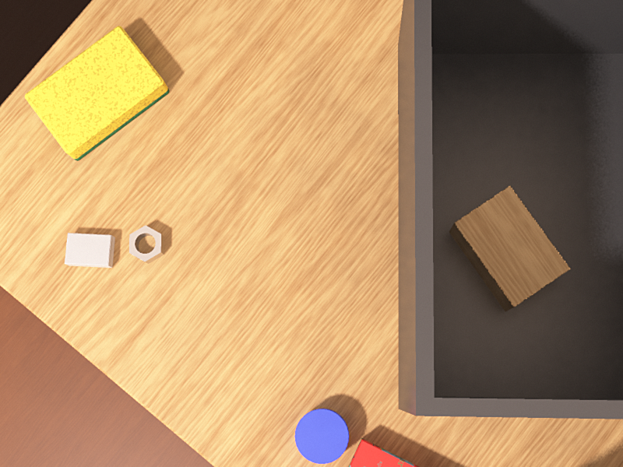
**Question:** Please compute the straight-line distance between the nut seen at (x=139, y=237) and the block seen at (x=508, y=248). A rough figure will do. Write numbers in words.
**Answer:** Twenty-nine centimetres.

**Question:** Depth reading at the cylinder seen at (x=322, y=436)? A rough figure will do. Write numbers in words.
**Answer:** Seventy-two centimetres.

**Question:** From where this photo was taken, how far away is the nut seen at (x=139, y=237)? A rough figure will do. Write numbers in words.
**Answer:** Seventy-seven centimetres.

**Question:** Report the depth value at the sponge seen at (x=97, y=93). A rough figure will do. Write numbers in words.
**Answer:** Seventy-seven centimetres.

**Question:** Can you tell how far the block seen at (x=508, y=248) is from the camera? A rough figure will do. Write numbers in words.
**Answer:** Seventy-two centimetres.

